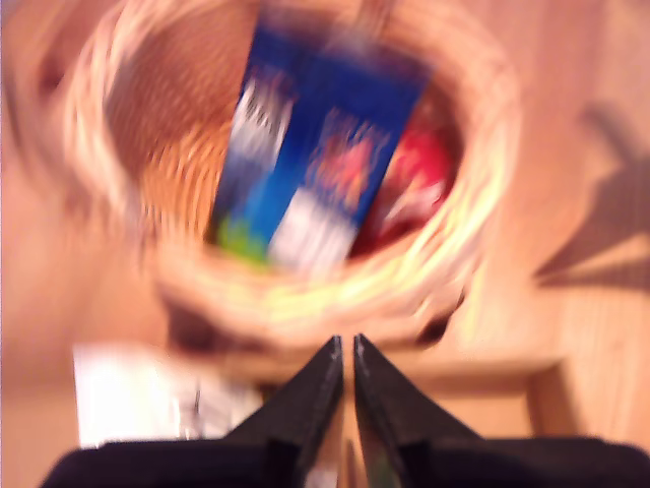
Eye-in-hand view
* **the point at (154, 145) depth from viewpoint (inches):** 10.8
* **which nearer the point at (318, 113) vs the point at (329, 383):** point at (329, 383)
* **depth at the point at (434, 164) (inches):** 8.7
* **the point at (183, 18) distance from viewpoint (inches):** 10.3
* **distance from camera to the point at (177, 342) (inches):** 11.5
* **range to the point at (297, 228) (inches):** 9.4
